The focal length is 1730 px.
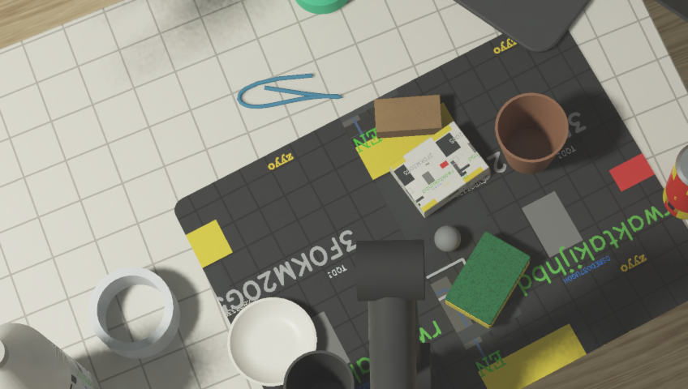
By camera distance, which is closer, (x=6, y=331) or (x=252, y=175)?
(x=6, y=331)

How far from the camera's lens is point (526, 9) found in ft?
6.605

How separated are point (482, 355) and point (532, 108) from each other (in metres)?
0.282

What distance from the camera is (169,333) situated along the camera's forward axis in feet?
6.302

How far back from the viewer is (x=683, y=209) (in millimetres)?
1901

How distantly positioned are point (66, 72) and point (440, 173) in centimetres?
46.4

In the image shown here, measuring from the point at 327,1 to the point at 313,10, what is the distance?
0.026 metres

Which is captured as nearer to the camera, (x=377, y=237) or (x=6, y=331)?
(x=6, y=331)

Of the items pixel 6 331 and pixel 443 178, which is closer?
pixel 6 331

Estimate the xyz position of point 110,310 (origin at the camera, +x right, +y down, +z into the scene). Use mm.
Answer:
(-265, 132, 1963)

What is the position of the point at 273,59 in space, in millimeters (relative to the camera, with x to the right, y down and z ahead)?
(-83, -159, 2031)

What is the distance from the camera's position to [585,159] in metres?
1.970

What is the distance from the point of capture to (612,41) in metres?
2.007

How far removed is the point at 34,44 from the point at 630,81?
705 mm

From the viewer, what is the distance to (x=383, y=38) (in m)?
2.028

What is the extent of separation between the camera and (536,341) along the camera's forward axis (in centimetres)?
191.7

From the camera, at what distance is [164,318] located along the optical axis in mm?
1907

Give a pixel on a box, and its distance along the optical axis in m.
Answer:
(407, 116), 1.972 m
